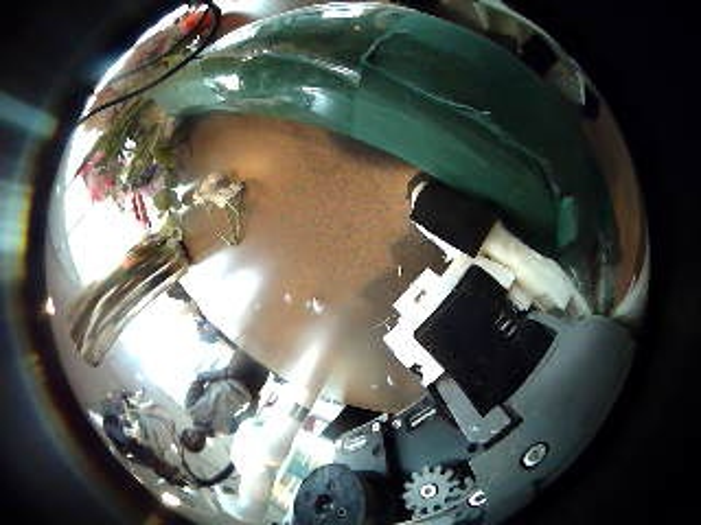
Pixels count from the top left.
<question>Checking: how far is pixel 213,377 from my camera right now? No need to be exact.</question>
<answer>about 81 cm</answer>
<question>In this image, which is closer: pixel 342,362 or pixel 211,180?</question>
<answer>pixel 211,180</answer>
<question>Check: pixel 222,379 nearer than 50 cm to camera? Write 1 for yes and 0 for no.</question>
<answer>0</answer>
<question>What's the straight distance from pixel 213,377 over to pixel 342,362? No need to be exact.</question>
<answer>about 138 cm</answer>
